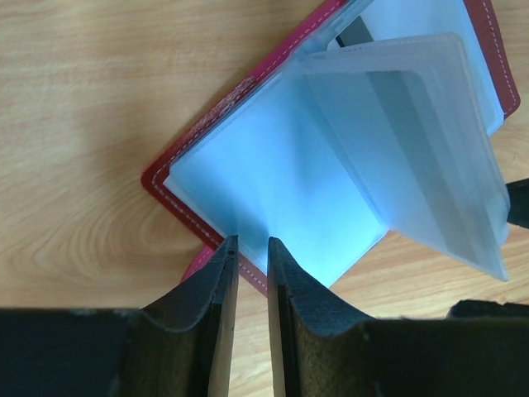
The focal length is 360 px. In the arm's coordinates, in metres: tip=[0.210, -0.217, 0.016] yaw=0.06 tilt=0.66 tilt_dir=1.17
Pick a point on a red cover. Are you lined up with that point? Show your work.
Red cover: at (208, 236)
Where the gripper would land if lowered straight down: (250, 241)
Offset right in the picture ~ -0.017 m
Offset up in the picture ~ 0.003 m
Picture right, in the arm's axes = (cos(yaw), sin(yaw)) = (cos(0.06), sin(0.06)) = (0.998, 0.060)
Picture up, in the arm's axes = (-sin(yaw), cos(yaw)) = (-0.060, 0.998)
Move = offset right * picture right + offset up * picture up = -0.017 * (0.998, 0.060) + 0.003 * (-0.060, 0.998) = (-0.017, 0.002) m
New position = tip + move = (0.210, -0.217) + (-0.017, 0.002) = (0.193, -0.215) m
Length of the move = sqrt((-0.017)**2 + 0.002**2) = 0.017 m
Lined up (within 0.02 m)? 0.017 < 0.02, so yes
